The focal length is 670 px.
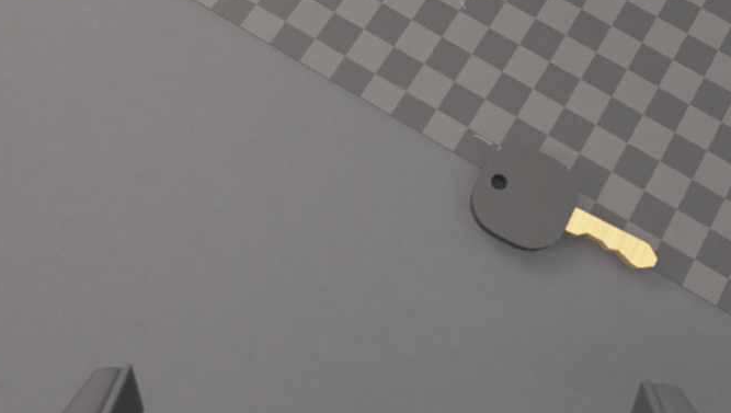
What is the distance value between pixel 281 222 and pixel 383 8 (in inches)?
2.43

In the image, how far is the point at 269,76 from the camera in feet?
0.546

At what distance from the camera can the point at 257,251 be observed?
15.5cm

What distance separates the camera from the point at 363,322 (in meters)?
0.152

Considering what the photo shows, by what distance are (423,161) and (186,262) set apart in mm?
61

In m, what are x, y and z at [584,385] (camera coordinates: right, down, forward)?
(0.049, 0.040, 0.149)

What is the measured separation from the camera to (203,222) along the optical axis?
15.7 centimetres

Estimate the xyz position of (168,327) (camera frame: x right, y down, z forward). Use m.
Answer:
(-0.044, 0.027, 0.150)

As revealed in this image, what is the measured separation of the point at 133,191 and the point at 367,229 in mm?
56

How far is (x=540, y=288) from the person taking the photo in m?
0.154

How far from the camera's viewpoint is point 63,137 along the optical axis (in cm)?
16.1

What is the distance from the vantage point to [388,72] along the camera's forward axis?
16.7cm

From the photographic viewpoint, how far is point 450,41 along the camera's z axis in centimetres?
17.0

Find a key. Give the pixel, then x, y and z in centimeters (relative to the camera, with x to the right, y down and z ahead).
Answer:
(543, 206), at (4.2, 0.0, 15.5)

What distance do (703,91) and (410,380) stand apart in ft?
0.340
